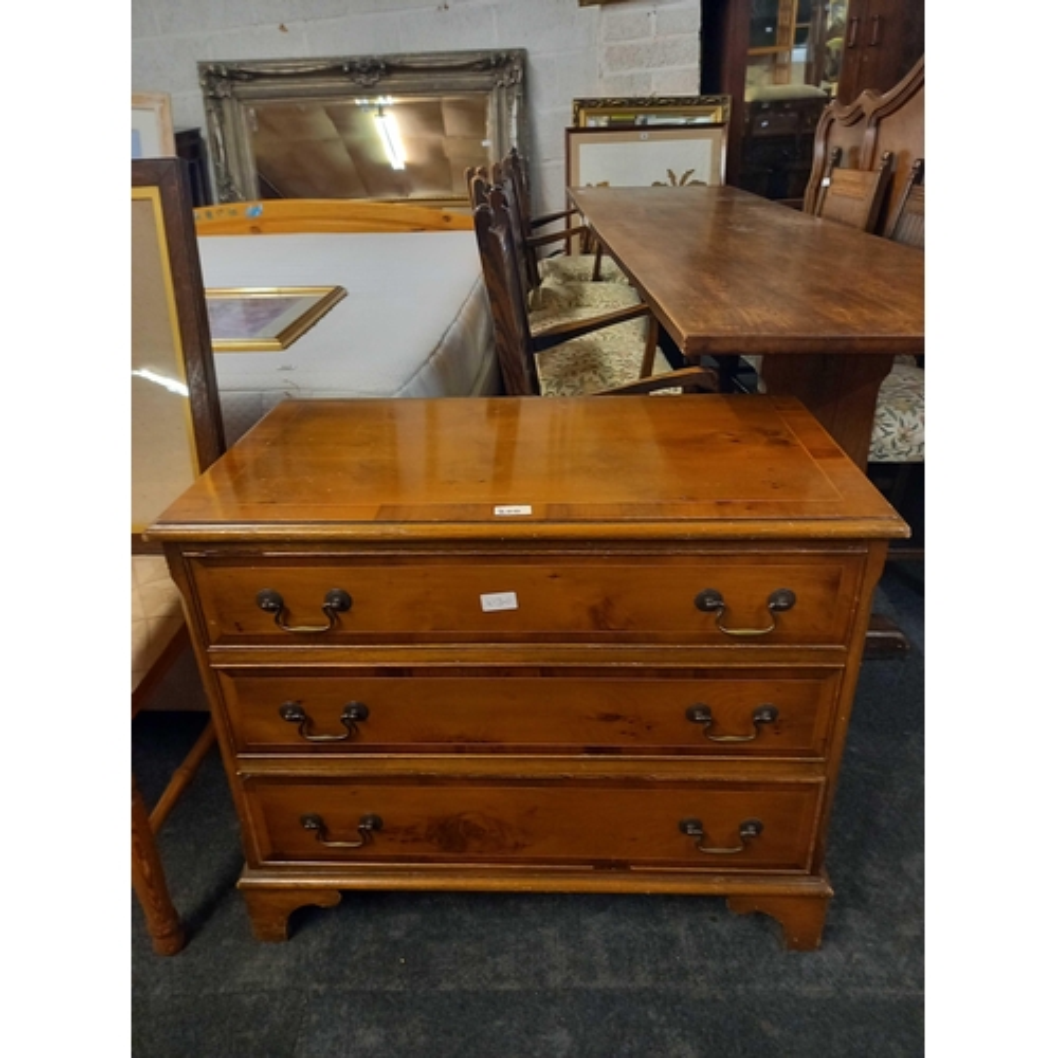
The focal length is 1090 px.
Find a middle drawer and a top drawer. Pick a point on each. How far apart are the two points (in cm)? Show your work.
Middle drawer: at (530, 709), depth: about 122.3 cm
Top drawer: at (532, 597), depth: about 114.9 cm
Offset in the image plane: about 13.0 cm
Depth offset = 122.3 - 114.9 = 7.4 cm
Total distance = sqrt(offset in the image plane^2 + depth offset^2) = sqrt(13.0^2 + 7.4^2) = 15.0 cm
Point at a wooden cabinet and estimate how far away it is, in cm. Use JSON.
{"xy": [532, 644], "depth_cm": 117.9}
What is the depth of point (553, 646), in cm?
117.8
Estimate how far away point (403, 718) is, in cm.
123.8
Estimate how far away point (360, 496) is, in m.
1.160
